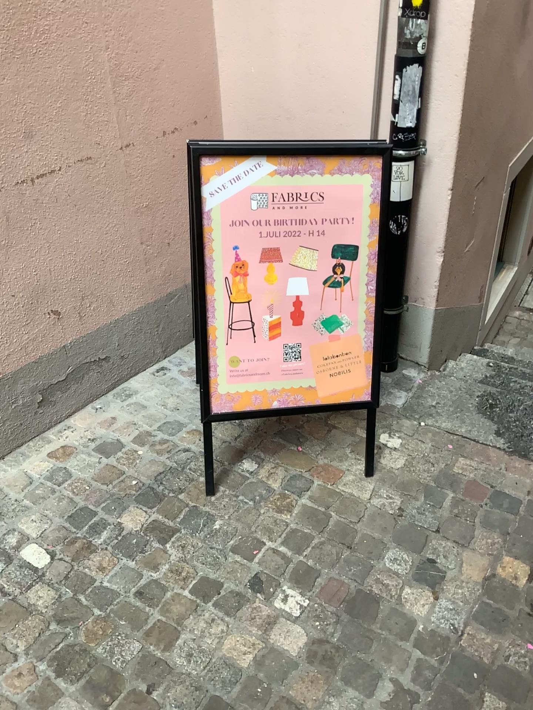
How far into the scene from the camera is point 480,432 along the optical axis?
2.41 metres

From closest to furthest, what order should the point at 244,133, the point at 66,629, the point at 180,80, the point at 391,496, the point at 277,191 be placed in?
1. the point at 66,629
2. the point at 277,191
3. the point at 391,496
4. the point at 180,80
5. the point at 244,133

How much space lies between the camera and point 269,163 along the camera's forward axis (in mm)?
1825

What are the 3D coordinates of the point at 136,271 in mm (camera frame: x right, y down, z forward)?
(-545, -319, 2490)

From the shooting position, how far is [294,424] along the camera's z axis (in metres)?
2.43

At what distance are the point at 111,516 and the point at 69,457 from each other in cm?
36

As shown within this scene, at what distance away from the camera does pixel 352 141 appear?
190 centimetres

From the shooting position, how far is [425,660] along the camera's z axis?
1.56 meters

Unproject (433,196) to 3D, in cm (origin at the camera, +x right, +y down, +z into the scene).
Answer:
(66, -59, 232)

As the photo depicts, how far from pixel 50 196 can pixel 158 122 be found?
589mm

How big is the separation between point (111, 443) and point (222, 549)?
0.67m

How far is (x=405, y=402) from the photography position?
8.57ft

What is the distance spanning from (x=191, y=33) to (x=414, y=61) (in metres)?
0.91

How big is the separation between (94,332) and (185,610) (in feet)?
3.87

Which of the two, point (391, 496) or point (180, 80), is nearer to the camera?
point (391, 496)

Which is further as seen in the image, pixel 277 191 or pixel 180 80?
pixel 180 80

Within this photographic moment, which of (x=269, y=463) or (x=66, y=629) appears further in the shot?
(x=269, y=463)

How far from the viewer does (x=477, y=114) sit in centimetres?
275

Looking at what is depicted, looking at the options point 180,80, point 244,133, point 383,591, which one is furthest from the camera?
point 244,133

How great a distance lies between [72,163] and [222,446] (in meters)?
1.16

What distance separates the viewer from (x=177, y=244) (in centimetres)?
261

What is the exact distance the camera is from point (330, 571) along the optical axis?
1.78 metres

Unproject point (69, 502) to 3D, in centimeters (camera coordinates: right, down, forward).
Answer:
(-66, 52, 199)
